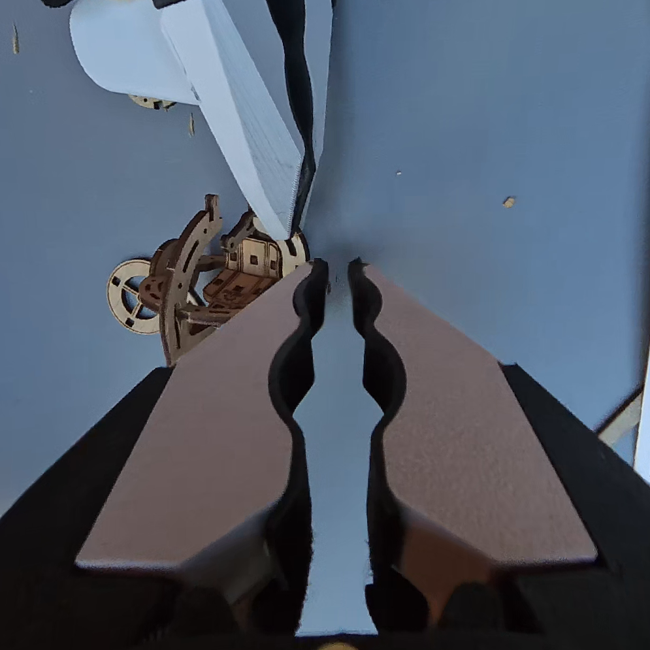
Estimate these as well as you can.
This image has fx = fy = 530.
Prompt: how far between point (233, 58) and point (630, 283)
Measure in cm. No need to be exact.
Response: roughly 14 cm

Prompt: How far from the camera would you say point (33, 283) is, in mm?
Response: roughly 218 mm

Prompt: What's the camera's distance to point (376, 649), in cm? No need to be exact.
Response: roughly 5 cm

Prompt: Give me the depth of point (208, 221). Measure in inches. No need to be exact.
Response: roughly 6 in

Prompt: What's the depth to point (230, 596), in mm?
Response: roughly 72 mm

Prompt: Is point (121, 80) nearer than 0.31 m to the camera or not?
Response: yes

